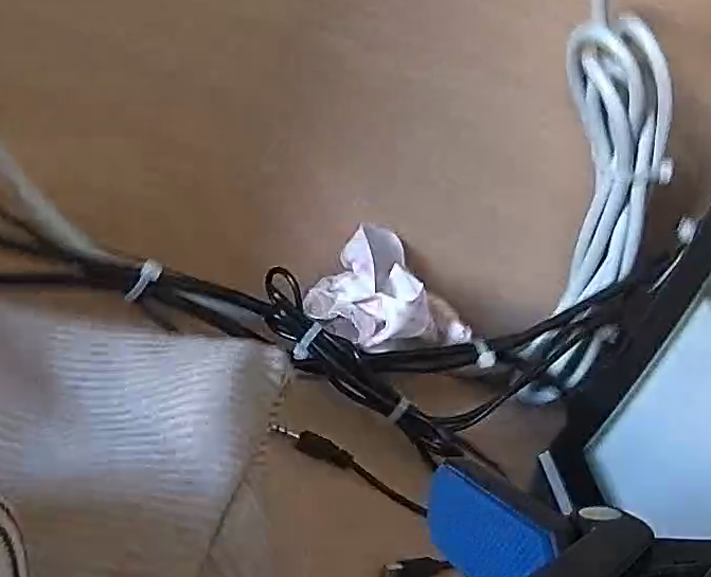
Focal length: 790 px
how far away is the surface at (305, 270) from the camera in this shot
[meters] Roughly is fine. Answer in a sentence.

I'd say 0.35 m.

how far away is the surface at (56, 411) from the camera in this shot
[meters] Roughly is fine. Answer in a sentence.

I'd say 0.19 m.

how far away is the surface at (316, 326) from the camera in this shot
[meters] Roughly is fine. Answer in a sentence.

I'd say 0.32 m.

how far away is the surface at (213, 129) from the camera in this shot
[meters] Roughly is fine. Answer in a sentence.

I'd say 0.32 m.

how far away is the surface at (418, 418) from the camera in this shot
[meters] Roughly is fine. Answer in a sentence.

I'd say 0.32 m.

how far away is the surface at (265, 398) from the camera in this shot
[meters] Roughly is fine. Answer in a sentence.

I'd say 0.22 m.

